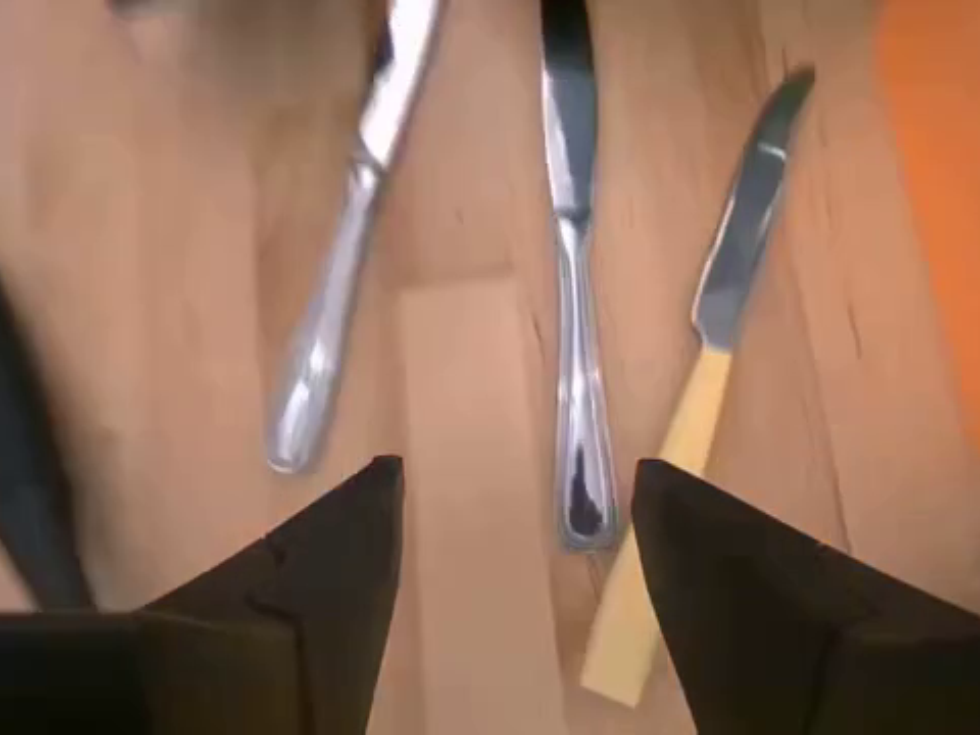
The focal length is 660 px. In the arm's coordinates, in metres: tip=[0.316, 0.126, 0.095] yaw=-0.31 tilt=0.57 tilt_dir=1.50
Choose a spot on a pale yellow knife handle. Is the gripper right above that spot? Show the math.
Pale yellow knife handle: pixel (623, 633)
Where the gripper would land: (548, 490)
Offset right in the picture ≈ 0.023 m
Offset up in the picture ≈ -0.044 m
Picture right, in the arm's axes = (cos(yaw), sin(yaw)) = (cos(-0.31), sin(-0.31)) = (0.952, -0.305)
Picture up, in the arm's axes = (-sin(yaw), cos(yaw)) = (0.305, 0.952)
Move = offset right · picture right + offset up · picture up = 0.023 · (0.952, -0.305) + (-0.044) · (0.305, 0.952) = (0.008, -0.049) m
Goal = tip + move = (0.316, 0.126) + (0.008, -0.049) = (0.324, 0.077) m
Distance to move = √(0.008² + (-0.049)²) = 0.050 m
Lined up (within 0.02 m)? 0.050 ≥ 0.02, so no
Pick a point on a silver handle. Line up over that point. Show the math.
Silver handle: pixel (582, 462)
Where the gripper would land: (548, 490)
Offset right in the picture ≈ 0.011 m
Offset up in the picture ≈ 0.009 m
Picture right, in the arm's axes = (cos(yaw), sin(yaw)) = (cos(-0.31), sin(-0.31)) = (0.952, -0.305)
Picture up, in the arm's axes = (-sin(yaw), cos(yaw)) = (0.305, 0.952)
Move = offset right · picture right + offset up · picture up = 0.011 · (0.952, -0.305) + 0.009 · (0.305, 0.952) = (0.013, 0.005) m
Goal = tip + move = (0.316, 0.126) + (0.013, 0.005) = (0.329, 0.131) m
Distance to move = √(0.013² + 0.005²) = 0.014 m
Lined up already (within 0.02 m)? 0.014 < 0.02, so yes
